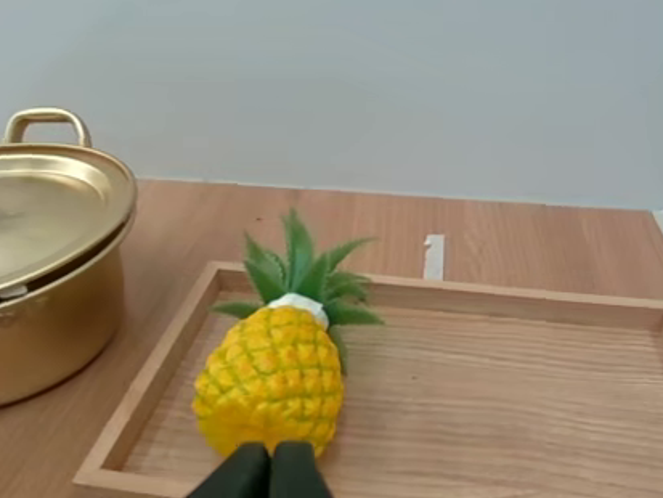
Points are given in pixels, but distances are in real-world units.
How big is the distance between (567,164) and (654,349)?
18.0 centimetres

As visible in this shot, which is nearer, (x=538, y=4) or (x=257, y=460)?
(x=257, y=460)

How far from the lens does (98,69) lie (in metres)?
0.477

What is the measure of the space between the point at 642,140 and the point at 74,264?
1.246 ft

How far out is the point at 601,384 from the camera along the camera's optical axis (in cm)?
29.5

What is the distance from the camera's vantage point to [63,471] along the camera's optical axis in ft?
0.861

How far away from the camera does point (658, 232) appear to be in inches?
17.05

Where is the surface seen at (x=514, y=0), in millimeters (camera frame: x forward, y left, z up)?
(411, -118, 160)

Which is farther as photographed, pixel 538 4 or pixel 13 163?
pixel 538 4

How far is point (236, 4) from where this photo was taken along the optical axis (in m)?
0.439

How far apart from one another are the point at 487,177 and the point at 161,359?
0.286 meters

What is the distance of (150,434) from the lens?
10.64 inches

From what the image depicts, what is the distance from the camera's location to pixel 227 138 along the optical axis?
1.604 ft

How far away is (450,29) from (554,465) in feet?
0.961

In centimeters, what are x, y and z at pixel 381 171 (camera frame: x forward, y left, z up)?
(48.1, -3.8, 5.9)

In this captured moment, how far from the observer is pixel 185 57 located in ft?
1.517

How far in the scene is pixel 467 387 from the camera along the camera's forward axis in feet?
0.967

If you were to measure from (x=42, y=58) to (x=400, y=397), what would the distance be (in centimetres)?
37.8

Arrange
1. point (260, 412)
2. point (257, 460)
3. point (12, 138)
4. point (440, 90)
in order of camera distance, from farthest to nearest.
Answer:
point (440, 90) > point (12, 138) > point (260, 412) > point (257, 460)

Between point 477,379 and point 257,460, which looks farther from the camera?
point 477,379

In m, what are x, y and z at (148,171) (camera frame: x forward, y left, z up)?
(0.513, 0.148, 0.062)

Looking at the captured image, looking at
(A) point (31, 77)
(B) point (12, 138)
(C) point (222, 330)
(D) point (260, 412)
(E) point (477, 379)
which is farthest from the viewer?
(A) point (31, 77)

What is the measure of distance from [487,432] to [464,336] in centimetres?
6.6
